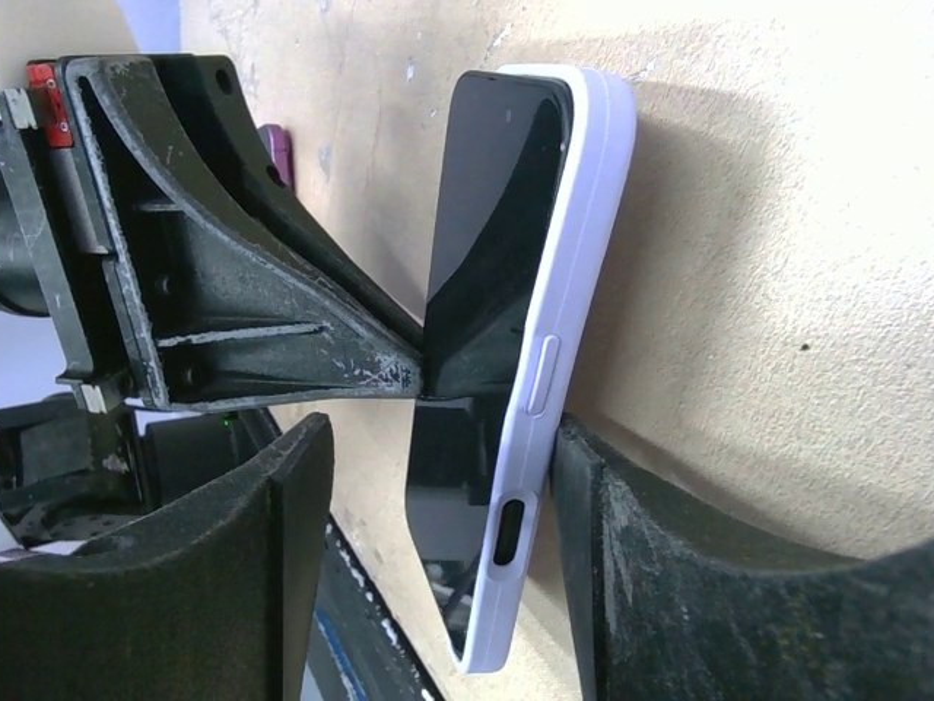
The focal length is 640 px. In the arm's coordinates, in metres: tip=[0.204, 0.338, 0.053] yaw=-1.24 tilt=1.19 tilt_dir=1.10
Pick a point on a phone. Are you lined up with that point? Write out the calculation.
Phone: at (540, 117)
Where the gripper would land if lowered straight down: (470, 421)
Error right in the image ≈ 0.024 m
Error up in the image ≈ 0.067 m
Image right, in the arm's axes = (cos(yaw), sin(yaw)) = (cos(-1.24), sin(-1.24)) = (0.325, -0.946)
Image up, in the arm's axes = (-sin(yaw), cos(yaw)) = (0.946, 0.325)
Move = error right × image right + error up × image up = 0.024 × (0.325, -0.946) + 0.067 × (0.946, 0.325) = (0.071, -0.001) m
New position = tip + move = (0.204, 0.338) + (0.071, -0.001) = (0.275, 0.337) m
Distance to move = √(0.071² + (-0.001)²) = 0.071 m
Lined up (within 0.02 m)? 0.071 ≥ 0.02, so no
